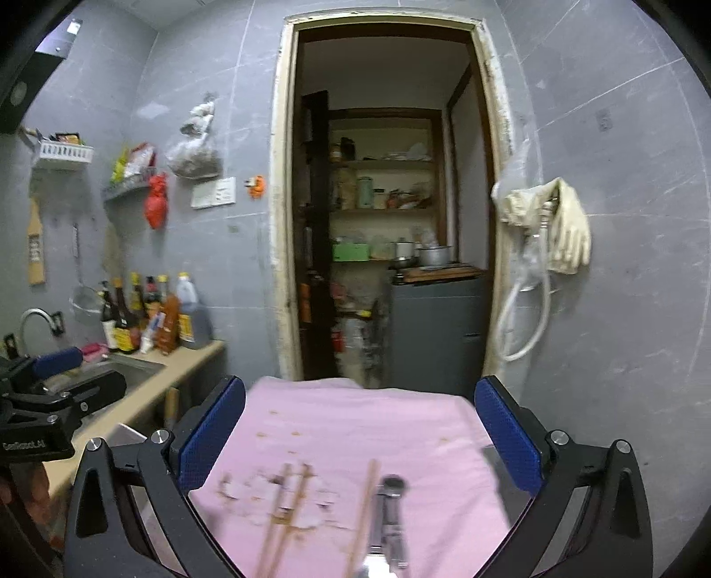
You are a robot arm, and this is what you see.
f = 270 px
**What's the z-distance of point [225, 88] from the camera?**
About 0.66 m

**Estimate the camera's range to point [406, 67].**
About 1.40 m

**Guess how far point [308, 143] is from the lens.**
About 1.49 m

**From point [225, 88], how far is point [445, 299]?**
About 1.24 m

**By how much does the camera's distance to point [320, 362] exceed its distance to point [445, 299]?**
About 0.52 m

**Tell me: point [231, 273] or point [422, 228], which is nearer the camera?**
Point [231, 273]

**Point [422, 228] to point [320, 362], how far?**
About 1.25 m

